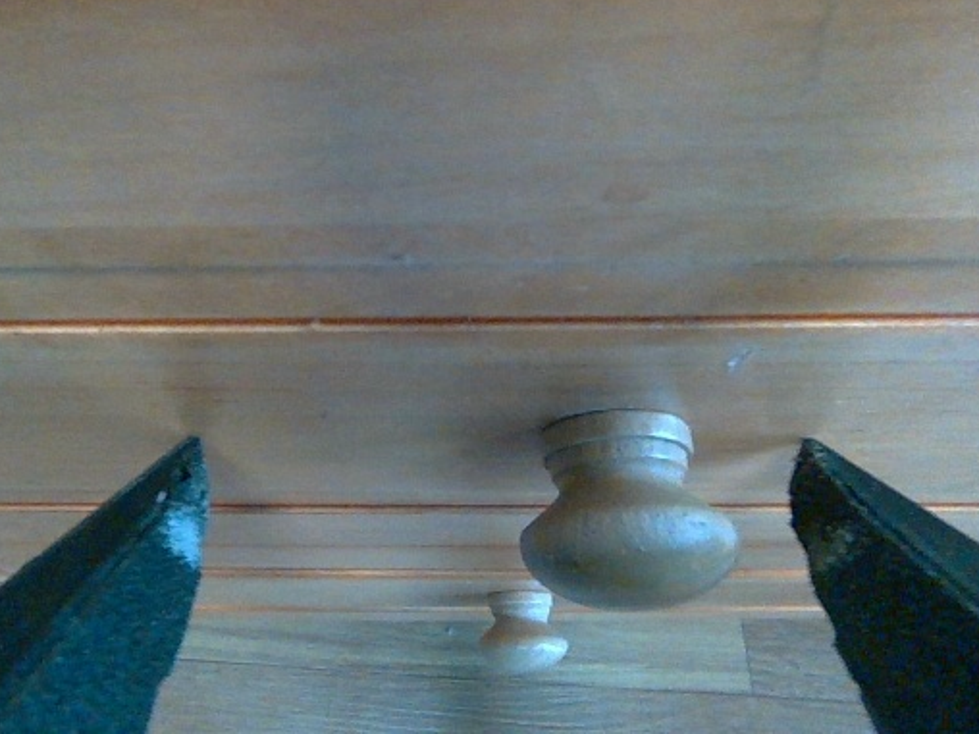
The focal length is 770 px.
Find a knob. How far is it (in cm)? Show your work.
Location: (625, 540)
Endpoints: (629, 411), (629, 607)
Span in the image = 607 - 411 = 196 px
True span: about 2.3 cm
Distance from the camera = focal length * true span / span in the image = 770 * 2.3 / 196 = 9.0 cm
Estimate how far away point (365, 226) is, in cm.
6.0
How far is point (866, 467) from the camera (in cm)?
10.8
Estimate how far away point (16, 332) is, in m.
0.076
